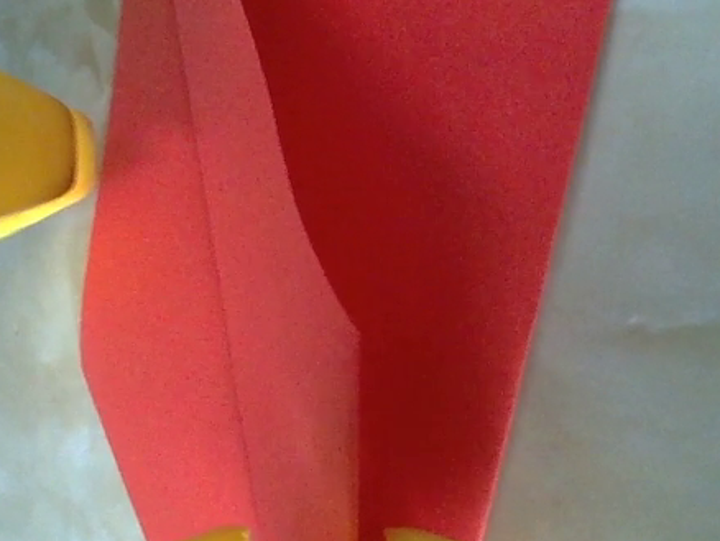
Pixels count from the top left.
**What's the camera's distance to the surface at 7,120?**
It's roughly 3.7 inches from the lens.

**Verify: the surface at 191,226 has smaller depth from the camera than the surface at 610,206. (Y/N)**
N

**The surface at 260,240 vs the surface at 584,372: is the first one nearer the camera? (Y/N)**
N

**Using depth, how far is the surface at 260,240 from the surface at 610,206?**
They're about 2.2 inches apart.

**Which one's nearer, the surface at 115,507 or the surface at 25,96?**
The surface at 25,96 is in front.

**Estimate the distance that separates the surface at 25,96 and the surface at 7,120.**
Roughly 0.2 inches.

